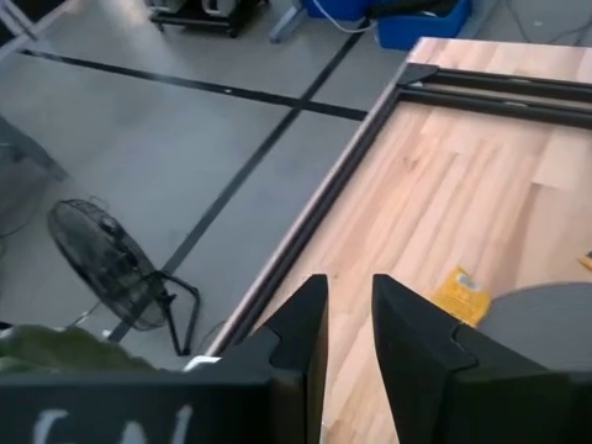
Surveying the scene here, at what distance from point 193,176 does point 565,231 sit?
6.206ft

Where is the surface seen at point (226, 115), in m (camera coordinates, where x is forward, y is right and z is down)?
(2.375, -0.408, -0.628)

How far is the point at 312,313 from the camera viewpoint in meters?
0.079

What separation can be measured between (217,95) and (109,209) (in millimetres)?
951

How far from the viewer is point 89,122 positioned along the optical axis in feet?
9.219

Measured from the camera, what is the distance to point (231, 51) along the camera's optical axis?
280.6cm

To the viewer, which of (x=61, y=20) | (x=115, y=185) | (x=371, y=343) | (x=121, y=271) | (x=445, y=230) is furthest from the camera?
(x=61, y=20)

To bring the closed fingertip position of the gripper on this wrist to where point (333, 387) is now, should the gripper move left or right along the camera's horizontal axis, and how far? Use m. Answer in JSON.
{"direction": "right", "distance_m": 0.028}

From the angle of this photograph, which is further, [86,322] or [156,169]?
[156,169]

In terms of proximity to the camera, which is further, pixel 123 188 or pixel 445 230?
pixel 123 188

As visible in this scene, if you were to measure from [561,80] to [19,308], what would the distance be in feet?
7.448

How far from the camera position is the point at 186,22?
3000mm

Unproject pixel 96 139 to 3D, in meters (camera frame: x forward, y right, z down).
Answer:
(2.651, -1.293, -0.533)

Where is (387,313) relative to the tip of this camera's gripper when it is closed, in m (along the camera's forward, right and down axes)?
(-0.022, 0.005, 0.000)

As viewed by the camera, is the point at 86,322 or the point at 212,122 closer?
the point at 86,322

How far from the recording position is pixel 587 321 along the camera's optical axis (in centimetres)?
40.9

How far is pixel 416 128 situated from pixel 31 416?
68.0 cm

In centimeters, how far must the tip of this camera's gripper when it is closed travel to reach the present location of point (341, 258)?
45.2

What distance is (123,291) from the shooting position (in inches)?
55.32

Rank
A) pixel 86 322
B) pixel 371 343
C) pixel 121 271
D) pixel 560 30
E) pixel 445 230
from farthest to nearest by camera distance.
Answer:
pixel 560 30 > pixel 86 322 > pixel 121 271 > pixel 445 230 > pixel 371 343

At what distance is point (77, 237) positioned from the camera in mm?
1373

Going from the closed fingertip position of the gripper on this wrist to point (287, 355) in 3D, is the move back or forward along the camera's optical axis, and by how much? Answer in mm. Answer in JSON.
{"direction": "back", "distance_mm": 45}

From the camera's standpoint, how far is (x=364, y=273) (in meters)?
0.531

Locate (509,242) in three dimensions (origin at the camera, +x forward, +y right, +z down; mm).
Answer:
(491, 271, 26)

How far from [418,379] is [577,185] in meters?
0.564

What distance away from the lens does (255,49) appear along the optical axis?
2721mm

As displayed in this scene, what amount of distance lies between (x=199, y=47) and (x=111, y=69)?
2.577 feet
